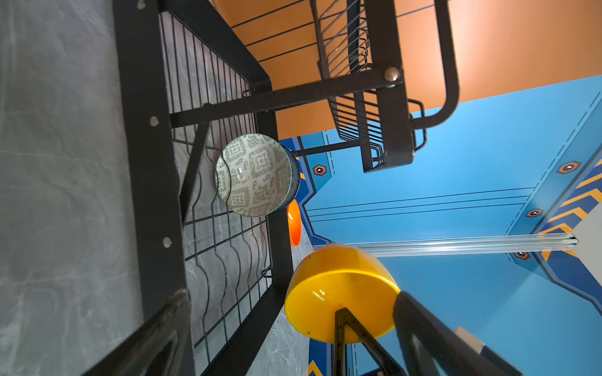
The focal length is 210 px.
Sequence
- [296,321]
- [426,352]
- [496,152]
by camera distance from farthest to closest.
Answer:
[496,152] → [296,321] → [426,352]

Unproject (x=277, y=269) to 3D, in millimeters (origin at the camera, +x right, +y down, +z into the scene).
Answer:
(-34, 168, 447)

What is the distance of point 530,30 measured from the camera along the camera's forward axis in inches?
15.70

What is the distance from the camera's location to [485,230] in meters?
0.80

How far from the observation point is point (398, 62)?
134mm

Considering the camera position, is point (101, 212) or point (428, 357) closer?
point (428, 357)

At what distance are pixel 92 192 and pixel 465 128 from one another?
0.74 meters

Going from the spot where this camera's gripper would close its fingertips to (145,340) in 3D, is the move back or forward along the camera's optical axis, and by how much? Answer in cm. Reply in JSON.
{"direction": "back", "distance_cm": 2.8}

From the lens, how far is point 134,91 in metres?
0.18

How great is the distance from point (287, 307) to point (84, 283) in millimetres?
170

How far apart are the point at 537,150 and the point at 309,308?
2.473 ft

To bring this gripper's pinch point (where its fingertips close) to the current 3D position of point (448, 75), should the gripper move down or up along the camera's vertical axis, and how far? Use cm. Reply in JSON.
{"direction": "up", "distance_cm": 11.3}

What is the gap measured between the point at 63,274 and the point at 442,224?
1.00 m

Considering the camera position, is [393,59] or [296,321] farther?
[296,321]

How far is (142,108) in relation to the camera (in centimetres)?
18.1

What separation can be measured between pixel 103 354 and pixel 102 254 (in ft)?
0.25

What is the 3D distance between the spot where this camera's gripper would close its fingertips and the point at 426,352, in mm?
54

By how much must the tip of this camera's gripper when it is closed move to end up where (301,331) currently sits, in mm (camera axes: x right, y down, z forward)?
(9, 97, 132)

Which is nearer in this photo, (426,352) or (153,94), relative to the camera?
(426,352)

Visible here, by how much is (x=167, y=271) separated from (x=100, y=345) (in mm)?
78

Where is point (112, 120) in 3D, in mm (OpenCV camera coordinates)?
(-173, -58, 201)

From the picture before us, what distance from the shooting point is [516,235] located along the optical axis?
2.623 ft

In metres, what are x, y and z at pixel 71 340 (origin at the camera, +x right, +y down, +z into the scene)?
(-0.165, 0.109, 0.157)

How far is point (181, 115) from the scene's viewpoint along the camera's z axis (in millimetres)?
177

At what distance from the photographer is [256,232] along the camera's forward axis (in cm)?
42.9

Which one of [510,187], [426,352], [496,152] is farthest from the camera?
[510,187]

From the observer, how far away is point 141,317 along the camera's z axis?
8.14 inches
